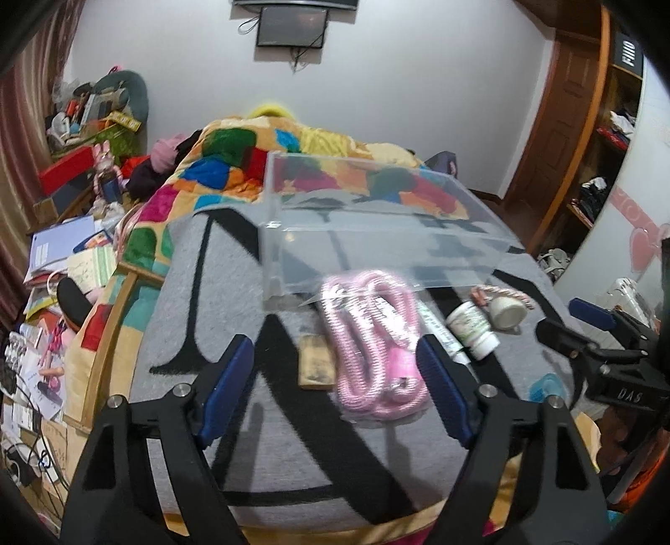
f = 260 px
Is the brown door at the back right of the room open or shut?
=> The brown door looks shut.
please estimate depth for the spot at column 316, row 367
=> It's 164mm away.
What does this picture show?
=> A gripper's two dark fingers reach toward a bed in a cluttered bedroom, where a clear plastic bin, a packaged pink cord and some small items lie on a grey cloth with black markings.
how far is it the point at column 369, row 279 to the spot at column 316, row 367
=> That's roughly 76mm.
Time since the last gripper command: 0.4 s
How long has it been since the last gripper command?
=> 0.4 s
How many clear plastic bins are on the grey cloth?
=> One
